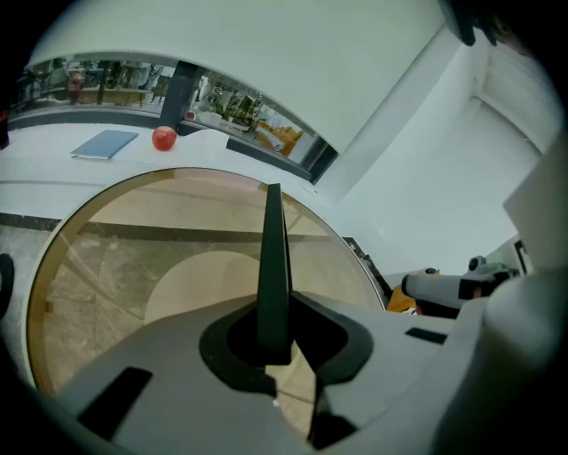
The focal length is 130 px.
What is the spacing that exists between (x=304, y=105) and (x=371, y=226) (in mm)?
1522

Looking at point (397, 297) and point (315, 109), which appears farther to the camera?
point (397, 297)

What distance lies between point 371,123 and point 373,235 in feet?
4.158

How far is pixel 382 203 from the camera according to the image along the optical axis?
3.708ft

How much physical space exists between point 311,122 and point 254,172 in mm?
366

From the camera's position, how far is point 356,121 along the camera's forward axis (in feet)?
1.919

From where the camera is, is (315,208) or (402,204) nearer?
(315,208)

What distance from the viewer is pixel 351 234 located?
1.457m

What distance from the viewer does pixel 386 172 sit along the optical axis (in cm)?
74.5

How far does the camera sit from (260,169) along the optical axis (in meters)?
0.606

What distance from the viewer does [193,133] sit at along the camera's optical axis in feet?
1.009

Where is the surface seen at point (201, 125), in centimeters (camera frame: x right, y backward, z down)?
(-38.3, -47.8, -47.9)

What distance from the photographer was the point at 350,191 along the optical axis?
753 mm

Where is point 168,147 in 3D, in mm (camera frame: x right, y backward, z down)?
(-360, -306, -255)

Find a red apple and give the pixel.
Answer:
(164, 138)

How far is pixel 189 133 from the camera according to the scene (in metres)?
0.439

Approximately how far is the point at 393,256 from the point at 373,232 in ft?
1.240

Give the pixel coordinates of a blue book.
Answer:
(105,145)

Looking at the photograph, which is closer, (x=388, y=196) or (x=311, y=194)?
(x=311, y=194)
